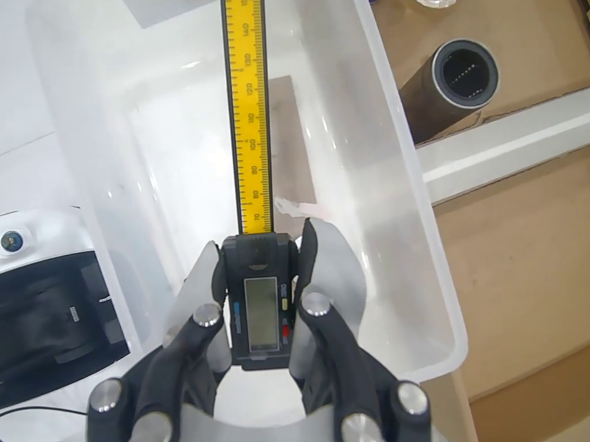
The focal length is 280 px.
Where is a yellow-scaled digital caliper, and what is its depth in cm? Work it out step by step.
Position in the image: (245, 128)
Opposite edges: (228, 95), (267, 93)
Apparent span = sqrt((267 - 228)**2 + (95 - 93)**2) = 39 px
Real span ~ 1.5 cm
Distance from the camera = focal length * real span / apparent span = 280 * 1.5 / 39 = 10.8 cm
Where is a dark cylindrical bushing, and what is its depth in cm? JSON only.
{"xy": [455, 85], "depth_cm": 19.6}
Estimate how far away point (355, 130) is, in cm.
20.9
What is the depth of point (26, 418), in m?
0.634
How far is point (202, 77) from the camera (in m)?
0.242
